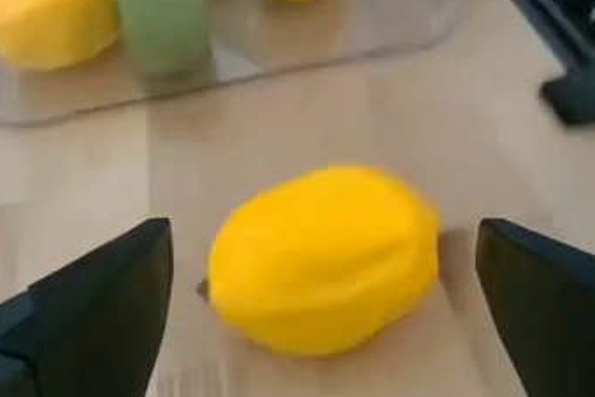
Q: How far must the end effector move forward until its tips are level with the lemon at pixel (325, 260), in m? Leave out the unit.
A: 0.037
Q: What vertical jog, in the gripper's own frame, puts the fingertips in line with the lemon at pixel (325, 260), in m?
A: down 0.023
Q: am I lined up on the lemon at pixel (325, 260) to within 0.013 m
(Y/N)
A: N
